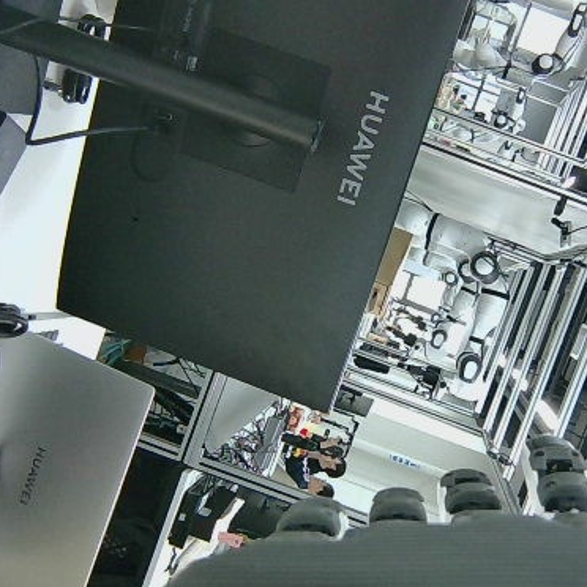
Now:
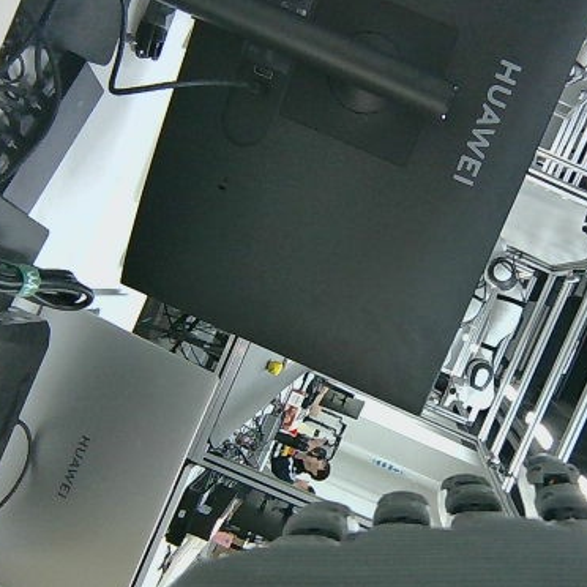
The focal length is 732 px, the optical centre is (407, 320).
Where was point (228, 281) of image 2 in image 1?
[148, 303]
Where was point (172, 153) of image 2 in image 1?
[90, 192]
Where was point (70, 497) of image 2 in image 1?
[31, 504]
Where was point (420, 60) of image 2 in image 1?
[299, 96]
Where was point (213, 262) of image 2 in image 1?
[134, 287]
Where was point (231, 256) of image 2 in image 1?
[149, 280]
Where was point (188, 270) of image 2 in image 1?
[113, 295]
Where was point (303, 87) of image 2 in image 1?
[199, 126]
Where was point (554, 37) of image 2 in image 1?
[416, 68]
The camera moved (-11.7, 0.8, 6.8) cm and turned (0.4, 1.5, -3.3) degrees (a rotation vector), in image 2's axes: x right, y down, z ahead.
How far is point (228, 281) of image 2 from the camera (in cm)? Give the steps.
In image 1: (148, 303)
Lens distortion: small
Corrected for the turn = (148, 303) rotated by (-0.4, -1.5, 3.3) degrees = (128, 292)
Disparity in x = 128 − 228 = -100 px
Pixels from centre = 128 − 407 = -279 px
Depth = (focal length × move right − pixels from centre × move ahead) ÷ disparity = (732 × (-11.7) − (-279) × 6.8) ÷ (-100) = (-8564.4 − (-1897.2)) ÷ (-100) = -6667.2 ÷ (-100) = 66.7 cm
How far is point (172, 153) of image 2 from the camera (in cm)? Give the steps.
In image 1: (90, 192)
Lens distortion: small
Corrected for the turn = (90, 192) rotated by (-0.4, -1.5, 3.3) degrees = (75, 177)
Disparity in x = 75 − 172 = -97 px
Pixels from centre = 75 − 407 = -332 px
Depth = (focal length × move right − pixels from centre × move ahead) ÷ disparity = (732 × (-11.7) − (-332) × 6.8) ÷ (-97) = (-8564.4 − (-2257.6)) ÷ (-97) = -6306.8 ÷ (-97) = 65.0 cm
